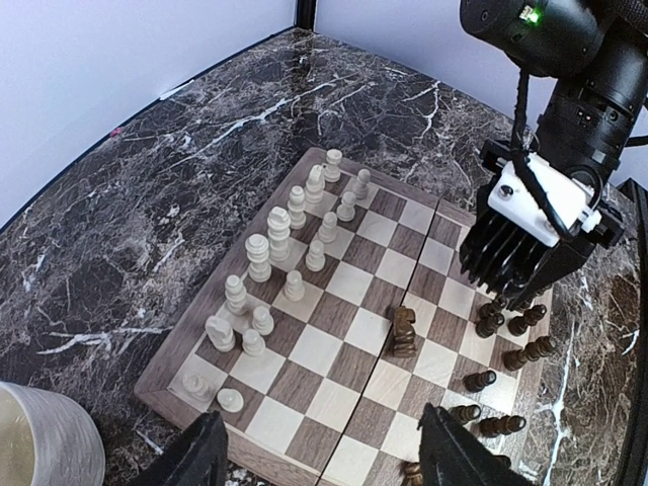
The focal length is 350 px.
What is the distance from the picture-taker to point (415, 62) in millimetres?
581

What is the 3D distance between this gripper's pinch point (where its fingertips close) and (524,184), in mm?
123

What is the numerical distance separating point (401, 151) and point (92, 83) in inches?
15.86

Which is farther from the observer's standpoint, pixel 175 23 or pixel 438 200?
pixel 175 23

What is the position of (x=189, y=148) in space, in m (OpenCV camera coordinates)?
(-0.147, -0.113, 0.378)

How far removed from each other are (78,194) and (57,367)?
19.5cm

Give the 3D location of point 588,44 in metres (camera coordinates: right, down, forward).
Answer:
(0.132, -0.097, 0.112)

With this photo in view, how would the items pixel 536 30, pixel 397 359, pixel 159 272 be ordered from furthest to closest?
pixel 159 272, pixel 397 359, pixel 536 30

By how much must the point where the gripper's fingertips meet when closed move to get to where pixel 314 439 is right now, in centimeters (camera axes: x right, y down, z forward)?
(-0.3, 7.6, 11.5)

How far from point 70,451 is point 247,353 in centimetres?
14.6

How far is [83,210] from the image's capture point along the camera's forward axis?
32.0 centimetres

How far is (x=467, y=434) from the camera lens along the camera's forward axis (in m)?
0.069

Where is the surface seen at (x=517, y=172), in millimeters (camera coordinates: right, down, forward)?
(89, -32, 133)

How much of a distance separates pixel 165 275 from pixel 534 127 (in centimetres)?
63.4

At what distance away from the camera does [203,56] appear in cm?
48.6

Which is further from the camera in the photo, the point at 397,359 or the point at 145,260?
the point at 145,260

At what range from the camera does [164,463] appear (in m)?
0.061

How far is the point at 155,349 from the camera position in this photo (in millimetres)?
254

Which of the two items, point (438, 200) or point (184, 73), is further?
point (184, 73)

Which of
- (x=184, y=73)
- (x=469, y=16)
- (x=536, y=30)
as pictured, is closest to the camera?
(x=536, y=30)

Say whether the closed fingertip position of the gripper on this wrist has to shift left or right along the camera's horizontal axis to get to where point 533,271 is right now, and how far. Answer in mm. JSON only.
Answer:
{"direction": "right", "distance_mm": 89}

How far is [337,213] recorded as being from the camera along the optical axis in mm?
306

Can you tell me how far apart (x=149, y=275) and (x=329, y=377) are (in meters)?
0.181

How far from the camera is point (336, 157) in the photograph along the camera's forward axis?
1.005ft

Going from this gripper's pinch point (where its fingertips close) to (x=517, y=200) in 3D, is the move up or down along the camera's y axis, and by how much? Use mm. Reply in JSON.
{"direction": "up", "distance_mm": 73}

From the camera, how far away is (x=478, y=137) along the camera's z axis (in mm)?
440

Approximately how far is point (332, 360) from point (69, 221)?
1.006 feet
